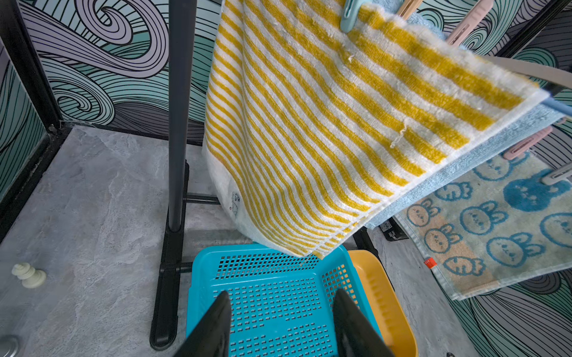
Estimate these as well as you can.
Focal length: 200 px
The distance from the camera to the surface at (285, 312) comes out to 450 mm.
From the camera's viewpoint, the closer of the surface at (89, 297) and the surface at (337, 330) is the surface at (337, 330).
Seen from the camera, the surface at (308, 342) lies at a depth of 432 mm.
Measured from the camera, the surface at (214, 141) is 379 mm away.
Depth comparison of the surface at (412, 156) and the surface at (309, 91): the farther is the surface at (309, 91).
